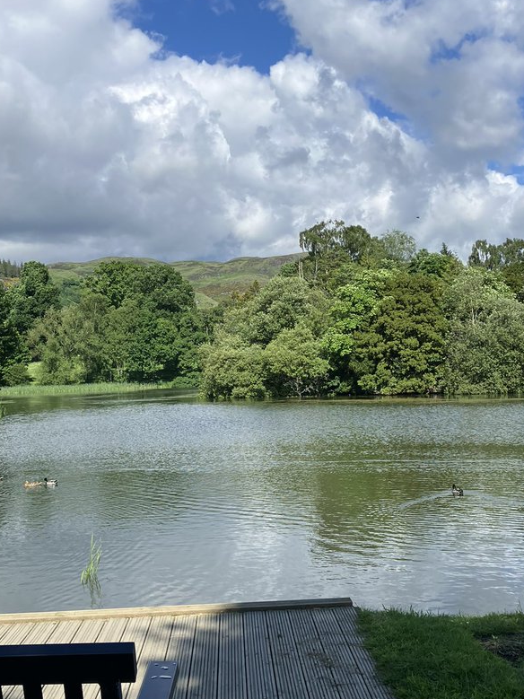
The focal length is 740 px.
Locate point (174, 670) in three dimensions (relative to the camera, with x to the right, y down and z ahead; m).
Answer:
(-0.36, 1.33, 3.08)

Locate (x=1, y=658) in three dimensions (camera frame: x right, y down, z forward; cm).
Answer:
(-79, 93, 222)

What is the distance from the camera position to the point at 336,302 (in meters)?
46.9

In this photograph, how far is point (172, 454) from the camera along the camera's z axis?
2262cm

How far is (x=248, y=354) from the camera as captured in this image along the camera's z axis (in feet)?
149

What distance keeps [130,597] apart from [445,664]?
218 inches

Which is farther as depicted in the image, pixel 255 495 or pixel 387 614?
pixel 255 495

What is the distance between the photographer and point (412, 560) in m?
10.5

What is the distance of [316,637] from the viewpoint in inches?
204

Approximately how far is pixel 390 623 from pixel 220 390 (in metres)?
41.3

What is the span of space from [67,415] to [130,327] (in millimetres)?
34056

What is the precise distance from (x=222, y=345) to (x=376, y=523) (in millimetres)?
35109

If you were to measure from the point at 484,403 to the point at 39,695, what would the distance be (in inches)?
1454

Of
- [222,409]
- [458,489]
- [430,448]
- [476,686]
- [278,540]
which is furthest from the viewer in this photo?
[222,409]

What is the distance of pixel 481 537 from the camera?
38.9ft

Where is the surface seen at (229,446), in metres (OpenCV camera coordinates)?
(-1.08, 3.18, 24.35)

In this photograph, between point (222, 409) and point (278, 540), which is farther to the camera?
point (222, 409)

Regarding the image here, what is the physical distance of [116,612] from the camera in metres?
5.65

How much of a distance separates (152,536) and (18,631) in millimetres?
7109

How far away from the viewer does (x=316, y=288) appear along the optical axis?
5819cm

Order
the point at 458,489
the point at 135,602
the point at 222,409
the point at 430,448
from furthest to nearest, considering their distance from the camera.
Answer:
the point at 222,409 > the point at 430,448 > the point at 458,489 > the point at 135,602

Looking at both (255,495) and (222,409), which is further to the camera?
(222,409)

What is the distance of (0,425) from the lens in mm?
33215
